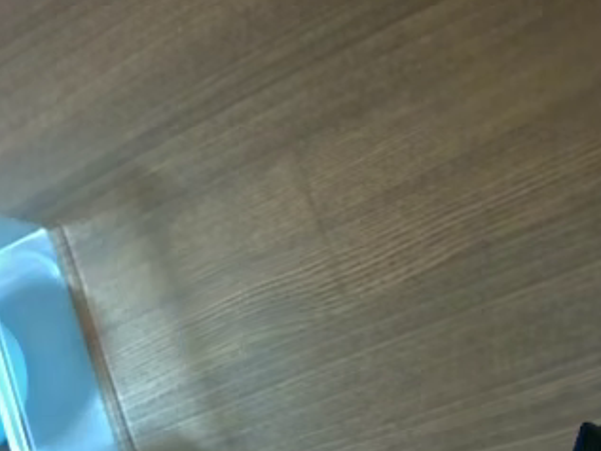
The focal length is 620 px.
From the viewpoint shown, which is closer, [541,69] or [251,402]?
[541,69]

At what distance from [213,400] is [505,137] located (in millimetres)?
233

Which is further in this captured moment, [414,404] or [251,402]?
[251,402]

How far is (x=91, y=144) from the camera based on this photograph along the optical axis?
42.6cm

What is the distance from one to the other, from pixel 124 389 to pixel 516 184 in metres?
0.27

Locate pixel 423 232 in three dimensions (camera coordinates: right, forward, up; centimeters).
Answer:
(7.1, 35.4, -0.4)

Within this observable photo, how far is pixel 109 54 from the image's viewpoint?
431 mm

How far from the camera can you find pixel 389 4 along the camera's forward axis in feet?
1.24

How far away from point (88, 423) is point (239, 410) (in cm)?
9.5

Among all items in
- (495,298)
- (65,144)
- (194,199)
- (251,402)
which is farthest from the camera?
(65,144)

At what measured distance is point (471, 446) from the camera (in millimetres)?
334

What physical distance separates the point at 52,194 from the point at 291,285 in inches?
7.40

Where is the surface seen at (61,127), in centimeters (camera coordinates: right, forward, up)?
(-17.0, 43.5, 6.9)

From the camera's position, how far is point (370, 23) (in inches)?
14.91

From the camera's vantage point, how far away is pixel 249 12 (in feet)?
1.32

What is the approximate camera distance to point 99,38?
17.12 inches

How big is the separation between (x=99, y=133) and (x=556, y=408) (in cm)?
33.3

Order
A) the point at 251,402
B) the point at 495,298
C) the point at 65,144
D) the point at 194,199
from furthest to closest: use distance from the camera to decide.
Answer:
the point at 65,144 > the point at 194,199 > the point at 251,402 > the point at 495,298

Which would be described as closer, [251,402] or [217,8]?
[251,402]

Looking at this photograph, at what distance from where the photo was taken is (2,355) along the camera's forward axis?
0.31 m

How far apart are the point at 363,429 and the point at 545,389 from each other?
3.99 inches

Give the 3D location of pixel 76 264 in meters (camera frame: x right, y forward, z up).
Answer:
(-0.153, 0.418, -0.027)

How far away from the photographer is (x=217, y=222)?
0.39 metres
